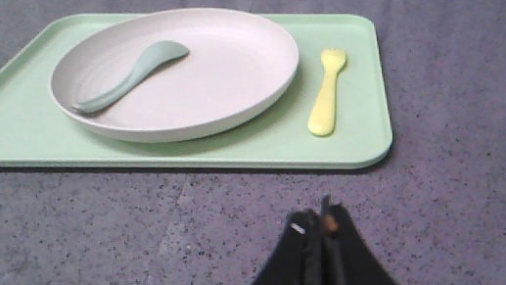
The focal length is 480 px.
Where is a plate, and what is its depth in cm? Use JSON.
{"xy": [240, 65], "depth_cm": 50.4}
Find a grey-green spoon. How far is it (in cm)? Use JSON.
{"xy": [161, 52], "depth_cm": 49.3}
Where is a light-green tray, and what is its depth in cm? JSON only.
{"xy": [40, 136], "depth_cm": 40.9}
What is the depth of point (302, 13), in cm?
61.7
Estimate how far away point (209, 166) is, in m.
0.37
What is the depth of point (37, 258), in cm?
31.0
